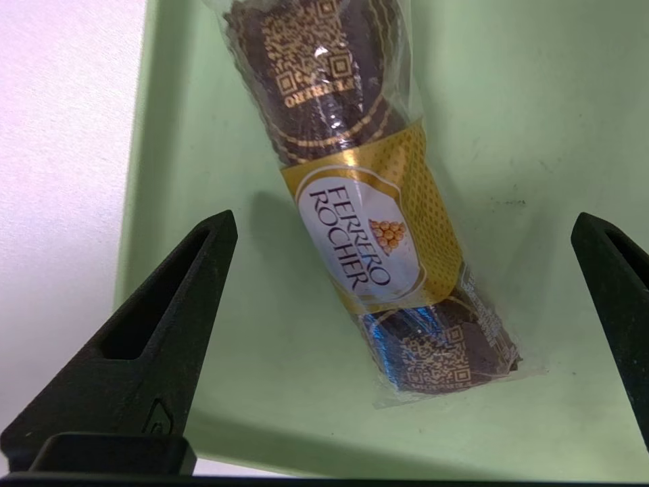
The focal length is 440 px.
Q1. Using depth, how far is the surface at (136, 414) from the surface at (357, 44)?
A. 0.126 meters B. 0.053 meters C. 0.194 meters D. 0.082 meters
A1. D.

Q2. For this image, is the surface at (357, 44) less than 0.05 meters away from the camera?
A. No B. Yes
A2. A.

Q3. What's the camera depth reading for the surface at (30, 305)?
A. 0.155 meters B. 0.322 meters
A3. A.

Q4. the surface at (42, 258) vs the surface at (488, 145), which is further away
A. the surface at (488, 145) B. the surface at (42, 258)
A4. B.

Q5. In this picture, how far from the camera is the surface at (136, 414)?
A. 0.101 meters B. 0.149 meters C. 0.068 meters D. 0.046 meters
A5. C.

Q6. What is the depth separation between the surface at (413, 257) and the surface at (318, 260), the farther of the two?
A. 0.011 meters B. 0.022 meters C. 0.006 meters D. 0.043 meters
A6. D.

